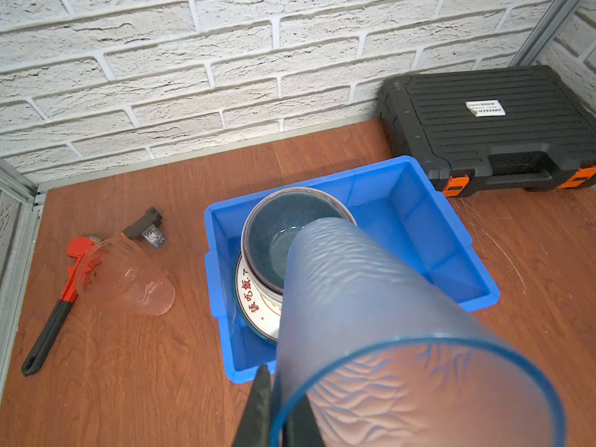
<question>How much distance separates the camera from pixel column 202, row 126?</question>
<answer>22 inches</answer>
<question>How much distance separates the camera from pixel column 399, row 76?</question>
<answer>24 inches</answer>
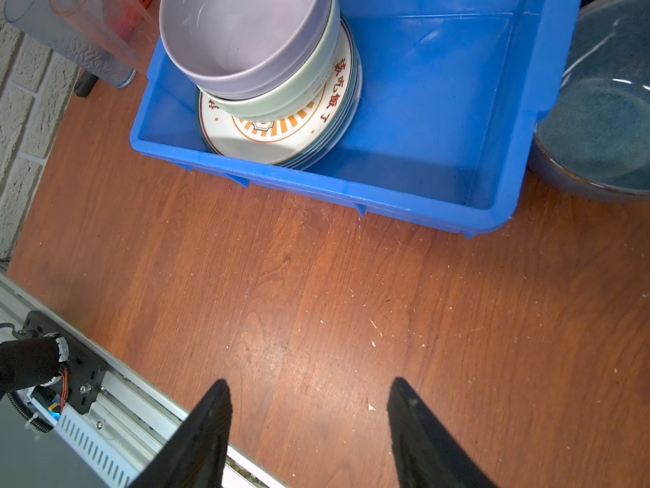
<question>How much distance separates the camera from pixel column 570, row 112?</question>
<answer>10 inches</answer>
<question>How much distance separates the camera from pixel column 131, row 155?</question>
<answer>17 inches</answer>
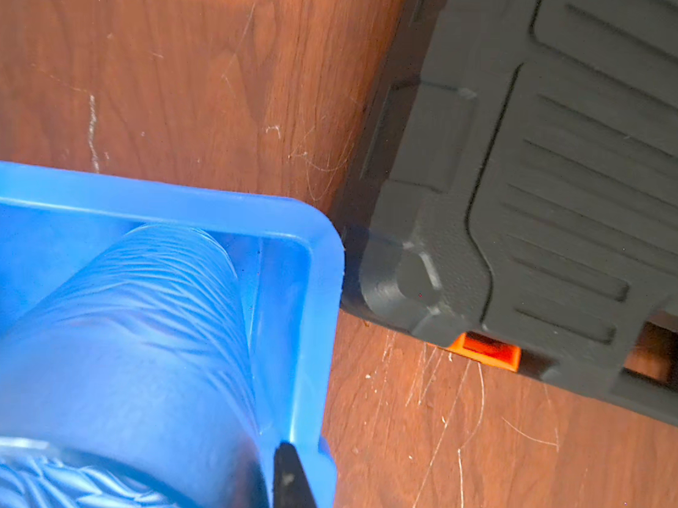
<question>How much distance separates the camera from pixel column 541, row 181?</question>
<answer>7 inches</answer>
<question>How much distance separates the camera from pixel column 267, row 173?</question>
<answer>9 inches</answer>
